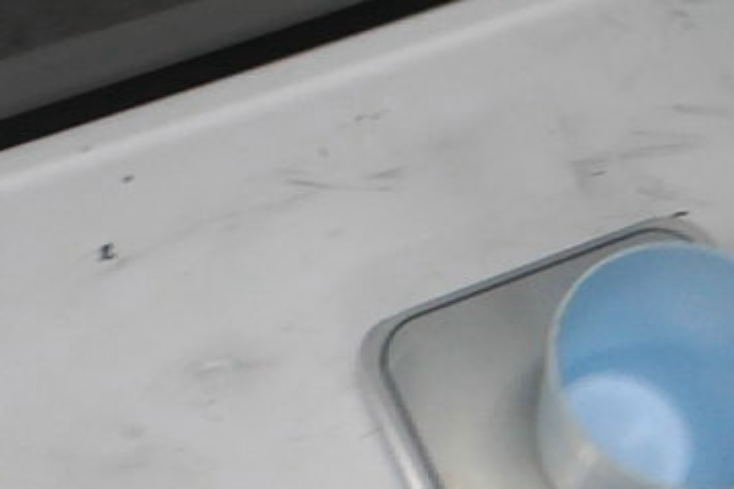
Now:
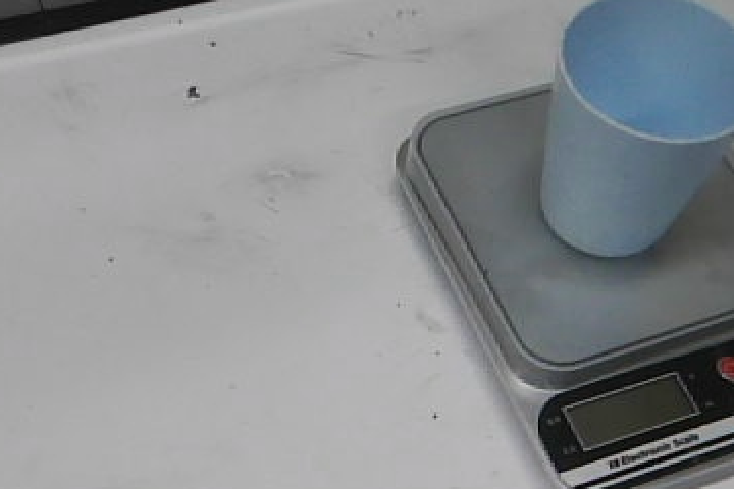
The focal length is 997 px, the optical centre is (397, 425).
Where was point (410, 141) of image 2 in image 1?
[376, 339]
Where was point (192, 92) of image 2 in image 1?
[106, 253]
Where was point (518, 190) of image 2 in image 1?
[510, 418]
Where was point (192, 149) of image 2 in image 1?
[112, 336]
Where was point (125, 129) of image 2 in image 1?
[28, 311]
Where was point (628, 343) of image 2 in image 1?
out of view
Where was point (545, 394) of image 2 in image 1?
out of view
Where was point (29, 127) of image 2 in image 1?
out of view
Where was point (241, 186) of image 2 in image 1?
[173, 386]
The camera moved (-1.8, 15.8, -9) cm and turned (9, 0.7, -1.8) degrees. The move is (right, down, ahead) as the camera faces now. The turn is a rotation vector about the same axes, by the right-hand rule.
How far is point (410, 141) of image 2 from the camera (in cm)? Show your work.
In image 1: (376, 339)
Lens distortion: small
Without the rotation = (376, 339) rotated by (-9, -0.7, 1.8) degrees = (364, 495)
Disparity in y = 495 - 141 = 354 px
Pixels from centre = 495 - 425 = 70 px
Depth = (focal length * move down - pixels from centre * move ahead) / disparity = (997 * 15.8 - 70 * (-9)) / 354 = (15752.6 - (-630)) / 354 = 16382.6 / 354 = 46.3 cm
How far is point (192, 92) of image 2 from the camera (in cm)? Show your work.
In image 1: (106, 253)
Lens distortion: small
Without the rotation = (106, 253) rotated by (-9, -0.7, 1.8) degrees = (100, 402)
Disparity in y = 402 - 92 = 310 px
Pixels from centre = 402 - 425 = -23 px
Depth = (focal length * move down - pixels from centre * move ahead) / disparity = (997 * 15.8 - (-23) * (-9)) / 310 = (15752.6 - 207) / 310 = 15545.6 / 310 = 50.1 cm
